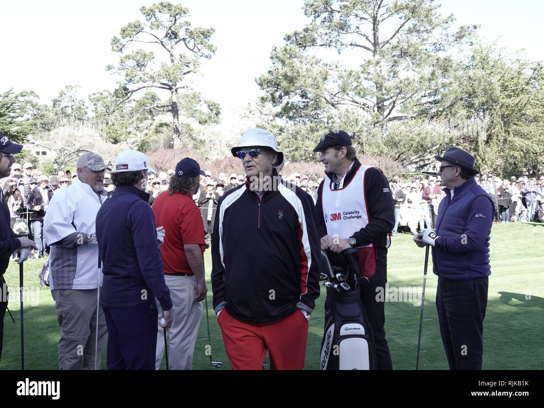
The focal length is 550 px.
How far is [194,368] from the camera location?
5946 millimetres

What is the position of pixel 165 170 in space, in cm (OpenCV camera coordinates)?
(-698, -217, 3629)

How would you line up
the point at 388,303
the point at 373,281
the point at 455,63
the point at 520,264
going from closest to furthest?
the point at 373,281, the point at 388,303, the point at 520,264, the point at 455,63

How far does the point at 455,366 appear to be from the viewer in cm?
490

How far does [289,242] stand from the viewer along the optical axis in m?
3.76

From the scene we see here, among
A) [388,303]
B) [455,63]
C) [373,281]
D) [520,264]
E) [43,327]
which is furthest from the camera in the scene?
[455,63]

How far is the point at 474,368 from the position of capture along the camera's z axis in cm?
471

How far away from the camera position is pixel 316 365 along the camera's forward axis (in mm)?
6046

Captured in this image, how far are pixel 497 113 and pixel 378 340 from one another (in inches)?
1544

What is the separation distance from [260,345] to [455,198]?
2.42 meters

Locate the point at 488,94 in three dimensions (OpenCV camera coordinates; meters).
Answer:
(15.39, -7.75, 39.26)

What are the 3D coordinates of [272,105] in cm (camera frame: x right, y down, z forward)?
(0, -738, 4144)

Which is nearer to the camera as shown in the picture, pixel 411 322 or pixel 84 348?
pixel 84 348

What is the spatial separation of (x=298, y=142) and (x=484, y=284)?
107 feet

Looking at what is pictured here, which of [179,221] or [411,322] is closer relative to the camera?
[179,221]

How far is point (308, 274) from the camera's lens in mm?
3810

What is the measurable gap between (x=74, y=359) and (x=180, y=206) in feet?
5.69

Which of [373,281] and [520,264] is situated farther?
[520,264]

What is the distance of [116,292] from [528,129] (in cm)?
4021

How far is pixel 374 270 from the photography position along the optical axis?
480 cm

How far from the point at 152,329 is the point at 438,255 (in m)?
2.57

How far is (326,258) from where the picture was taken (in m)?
4.61

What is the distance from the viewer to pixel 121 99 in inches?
1607
